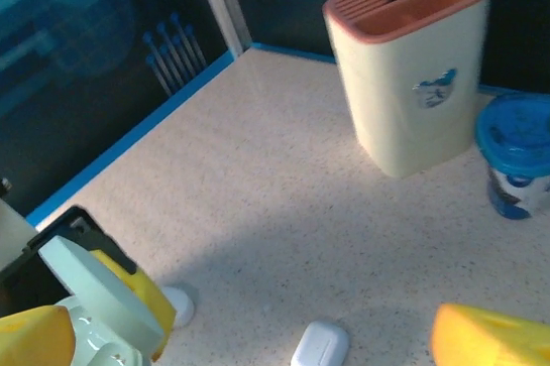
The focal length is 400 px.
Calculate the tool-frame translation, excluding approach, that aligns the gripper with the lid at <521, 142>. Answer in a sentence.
The gripper should go 24.9 centimetres to the right and 5.6 centimetres down.

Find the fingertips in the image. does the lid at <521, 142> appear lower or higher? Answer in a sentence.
In the image, the lid at <521, 142> appears higher than the fingertips.

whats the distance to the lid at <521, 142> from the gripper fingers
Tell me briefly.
Close to 37.1 centimetres.

